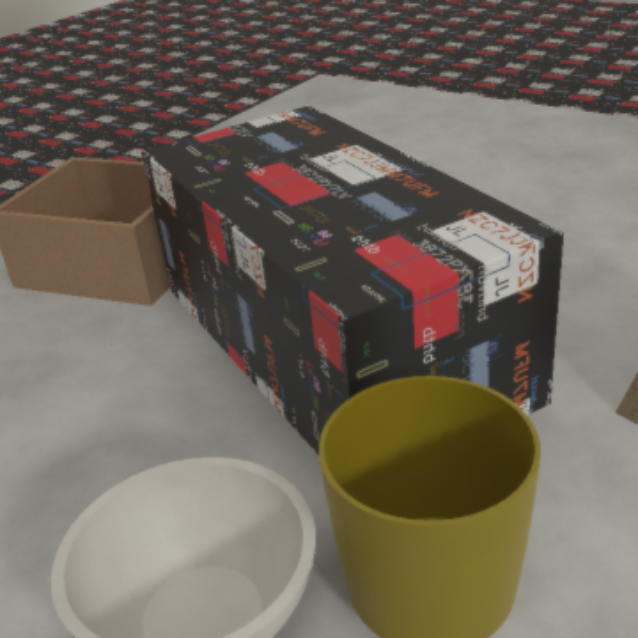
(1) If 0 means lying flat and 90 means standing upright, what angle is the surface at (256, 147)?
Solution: About 0 deg.
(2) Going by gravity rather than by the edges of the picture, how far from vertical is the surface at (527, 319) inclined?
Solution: About 0 deg.
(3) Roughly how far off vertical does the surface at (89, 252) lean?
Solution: About 0 deg.
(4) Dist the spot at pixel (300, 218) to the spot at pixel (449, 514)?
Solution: About 16 centimetres.
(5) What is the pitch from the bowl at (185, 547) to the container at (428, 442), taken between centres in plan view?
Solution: About 10 centimetres.
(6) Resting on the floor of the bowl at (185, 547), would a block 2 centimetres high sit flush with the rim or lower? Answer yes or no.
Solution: Yes.
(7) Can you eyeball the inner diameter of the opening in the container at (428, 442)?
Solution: About 8 centimetres.
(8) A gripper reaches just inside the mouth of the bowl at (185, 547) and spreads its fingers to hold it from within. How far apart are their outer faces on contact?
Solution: About 9 centimetres.
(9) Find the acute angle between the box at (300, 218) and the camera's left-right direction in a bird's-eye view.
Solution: About 60 deg.
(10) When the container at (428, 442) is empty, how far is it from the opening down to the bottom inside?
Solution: About 8 centimetres.
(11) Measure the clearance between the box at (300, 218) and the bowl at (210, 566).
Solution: About 4 centimetres.
